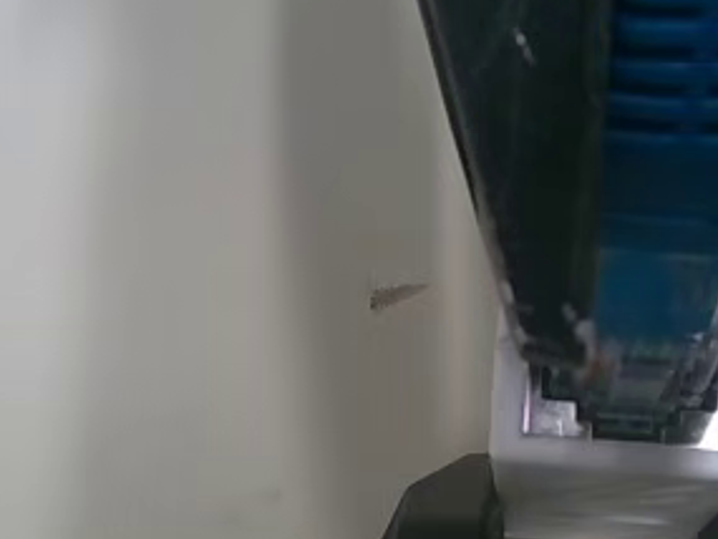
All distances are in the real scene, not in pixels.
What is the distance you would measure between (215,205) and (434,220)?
0.028 meters

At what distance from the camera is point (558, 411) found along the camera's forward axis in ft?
0.259

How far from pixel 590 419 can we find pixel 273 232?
60 millimetres

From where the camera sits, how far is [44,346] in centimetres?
12.5

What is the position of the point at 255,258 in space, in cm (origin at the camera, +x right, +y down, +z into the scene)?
(-1.2, -0.1, 12.7)

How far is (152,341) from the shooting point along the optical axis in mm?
123

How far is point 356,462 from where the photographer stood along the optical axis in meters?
0.111

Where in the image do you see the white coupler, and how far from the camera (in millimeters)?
(618, 474), 78 millimeters

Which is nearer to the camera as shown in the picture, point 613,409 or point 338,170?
point 613,409

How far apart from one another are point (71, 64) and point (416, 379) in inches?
2.68

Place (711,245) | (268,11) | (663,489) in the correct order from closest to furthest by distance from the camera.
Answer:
1. (711,245)
2. (663,489)
3. (268,11)

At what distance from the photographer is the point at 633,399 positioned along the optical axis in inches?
2.88

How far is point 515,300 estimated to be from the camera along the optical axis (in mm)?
61

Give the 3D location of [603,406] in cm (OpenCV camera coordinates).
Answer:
(1.9, 1.1, 7.5)

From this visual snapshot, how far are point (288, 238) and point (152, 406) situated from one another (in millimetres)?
27

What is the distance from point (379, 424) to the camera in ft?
0.371

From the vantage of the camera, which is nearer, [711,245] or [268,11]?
[711,245]

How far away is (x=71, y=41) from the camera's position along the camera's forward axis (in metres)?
0.149
